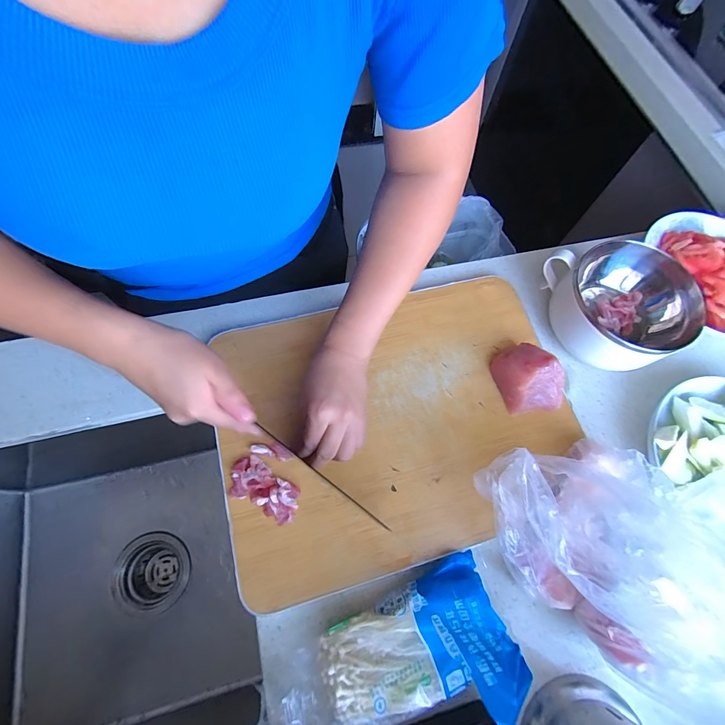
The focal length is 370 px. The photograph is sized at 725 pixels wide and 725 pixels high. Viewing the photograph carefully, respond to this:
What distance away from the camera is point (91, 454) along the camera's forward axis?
0.596 m

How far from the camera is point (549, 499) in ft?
1.005

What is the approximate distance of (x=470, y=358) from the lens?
0.446m

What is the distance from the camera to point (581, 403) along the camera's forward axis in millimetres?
452

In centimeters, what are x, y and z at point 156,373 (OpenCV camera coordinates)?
(-16.3, 0.9, 29.1)

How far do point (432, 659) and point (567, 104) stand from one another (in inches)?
62.36

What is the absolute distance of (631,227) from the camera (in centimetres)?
87.0

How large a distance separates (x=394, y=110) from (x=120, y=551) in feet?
2.149

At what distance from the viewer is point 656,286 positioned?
417mm

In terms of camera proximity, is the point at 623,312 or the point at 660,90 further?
the point at 660,90

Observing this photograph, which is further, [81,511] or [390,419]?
[81,511]

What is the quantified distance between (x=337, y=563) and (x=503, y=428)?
0.229 meters

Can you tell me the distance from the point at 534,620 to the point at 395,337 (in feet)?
1.064

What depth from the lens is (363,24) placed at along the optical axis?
193 millimetres

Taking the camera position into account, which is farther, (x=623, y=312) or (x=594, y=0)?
(x=594, y=0)

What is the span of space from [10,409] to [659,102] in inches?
45.88

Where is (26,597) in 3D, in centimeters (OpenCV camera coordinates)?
(-47.1, 33.0, 51.5)

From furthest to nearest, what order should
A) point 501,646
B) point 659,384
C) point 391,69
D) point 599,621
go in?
point 659,384 > point 599,621 > point 501,646 > point 391,69

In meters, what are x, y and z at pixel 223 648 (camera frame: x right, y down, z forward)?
(-0.192, 0.393, 0.505)

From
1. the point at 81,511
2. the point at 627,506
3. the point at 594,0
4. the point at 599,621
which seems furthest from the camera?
the point at 594,0

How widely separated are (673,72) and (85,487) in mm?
1304

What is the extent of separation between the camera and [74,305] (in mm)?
268

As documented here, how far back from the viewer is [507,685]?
0.287m
